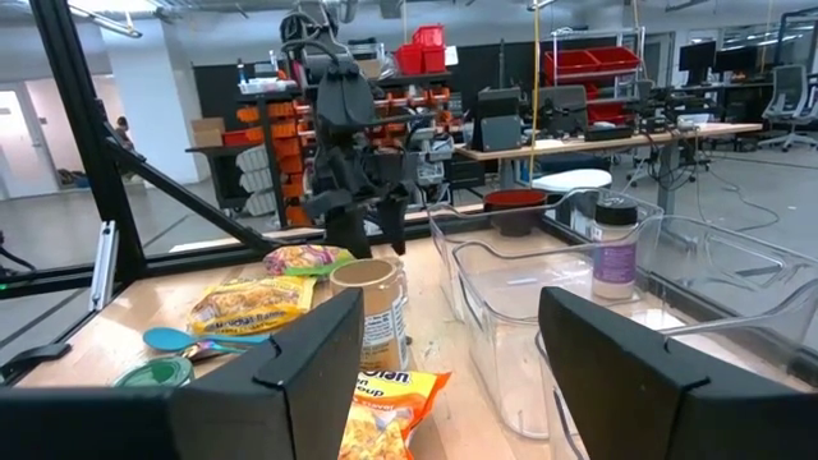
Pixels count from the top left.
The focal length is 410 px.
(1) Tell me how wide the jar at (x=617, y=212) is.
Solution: ~4.2 centimetres
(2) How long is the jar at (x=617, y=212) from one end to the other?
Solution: ~11.8 centimetres
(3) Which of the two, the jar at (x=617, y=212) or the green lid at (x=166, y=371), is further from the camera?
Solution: the jar
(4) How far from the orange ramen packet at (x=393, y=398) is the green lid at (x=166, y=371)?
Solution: ~15.1 centimetres
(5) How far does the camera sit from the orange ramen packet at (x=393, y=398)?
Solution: ~30.4 centimetres
